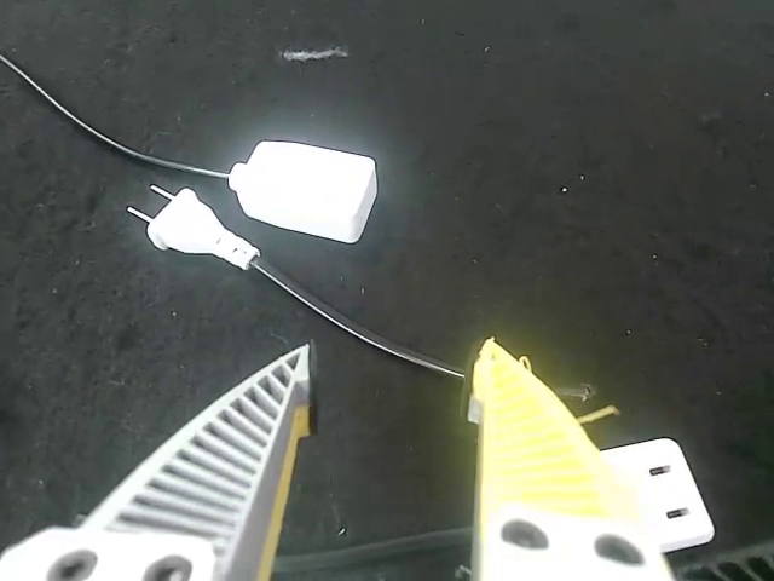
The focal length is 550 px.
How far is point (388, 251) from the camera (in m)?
0.215
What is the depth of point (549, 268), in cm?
21.3
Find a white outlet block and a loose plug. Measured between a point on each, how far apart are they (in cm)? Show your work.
White outlet block: at (302, 190), depth ~ 20.3 cm
Loose plug: at (195, 226), depth ~ 20.5 cm
Gap across the image ~ 4.2 cm
Depth gap = 20.5 - 20.3 = 0.2 cm
Distance = sqrt(gap across the image**2 + depth gap**2) = sqrt(4.2**2 + 0.2**2) = 4.2 cm
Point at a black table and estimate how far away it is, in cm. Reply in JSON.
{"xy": [582, 147], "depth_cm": 24.4}
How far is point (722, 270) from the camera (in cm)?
21.5
